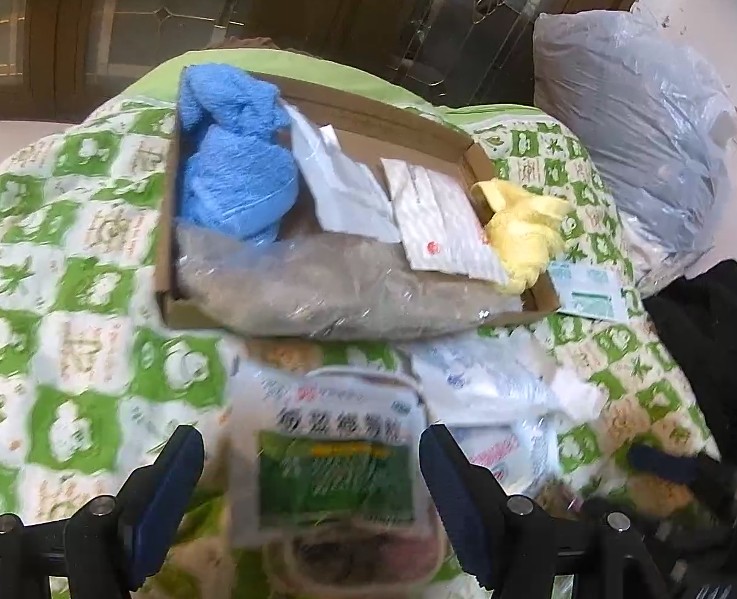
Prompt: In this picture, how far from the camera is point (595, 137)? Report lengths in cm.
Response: 46.8 centimetres.

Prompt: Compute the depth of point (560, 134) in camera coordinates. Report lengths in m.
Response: 0.412 metres.

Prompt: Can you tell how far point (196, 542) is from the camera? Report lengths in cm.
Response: 10.2 centimetres.

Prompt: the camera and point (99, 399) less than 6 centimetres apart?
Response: No.

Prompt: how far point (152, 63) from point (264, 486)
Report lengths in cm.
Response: 121.8 centimetres.

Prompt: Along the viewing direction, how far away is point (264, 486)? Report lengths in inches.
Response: 4.0 inches.

